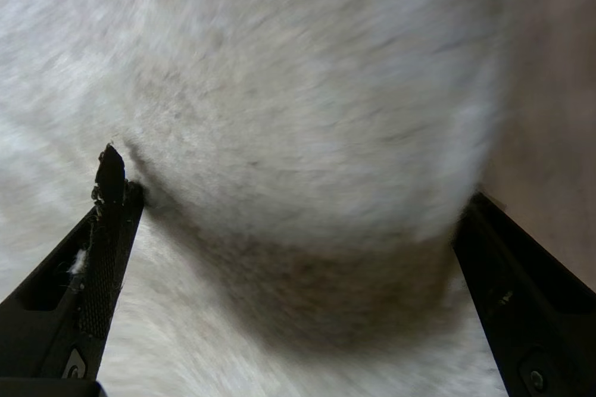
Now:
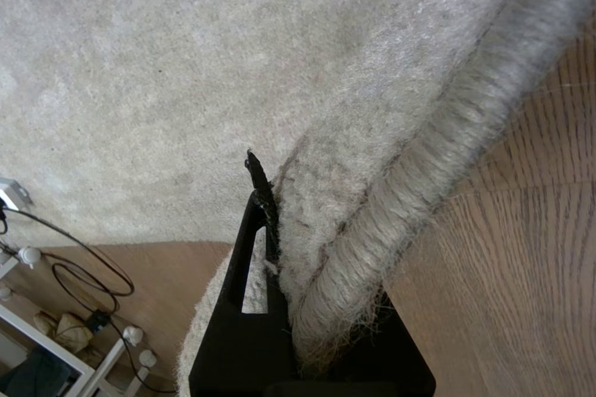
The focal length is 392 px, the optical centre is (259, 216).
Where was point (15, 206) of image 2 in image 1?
out of view
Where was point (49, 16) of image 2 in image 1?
out of view
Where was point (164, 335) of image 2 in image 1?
out of view
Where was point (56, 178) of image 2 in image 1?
out of view
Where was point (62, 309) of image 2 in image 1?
out of view
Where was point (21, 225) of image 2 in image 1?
out of view
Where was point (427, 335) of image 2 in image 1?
out of view
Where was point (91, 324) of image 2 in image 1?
out of view
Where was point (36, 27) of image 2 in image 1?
out of view
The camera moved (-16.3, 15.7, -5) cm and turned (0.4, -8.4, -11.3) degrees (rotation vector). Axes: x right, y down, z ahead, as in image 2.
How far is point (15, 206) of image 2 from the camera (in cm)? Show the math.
In image 1: out of view, so can't triangulate
Estimated depth ~ 81.9 cm
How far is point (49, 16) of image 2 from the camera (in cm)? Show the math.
In image 1: out of view, so can't triangulate
Estimated depth ~ 44.0 cm
